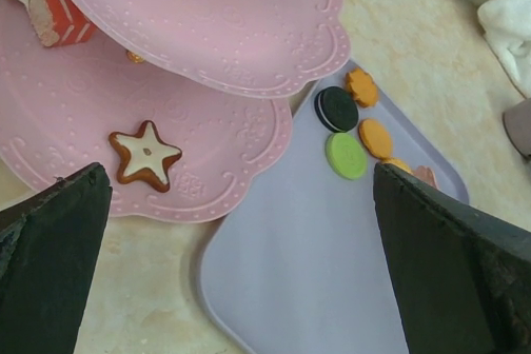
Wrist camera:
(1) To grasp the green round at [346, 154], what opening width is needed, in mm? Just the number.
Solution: 46
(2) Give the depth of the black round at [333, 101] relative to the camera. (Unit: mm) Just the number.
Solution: 430
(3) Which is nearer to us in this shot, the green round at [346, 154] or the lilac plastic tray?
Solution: lilac plastic tray
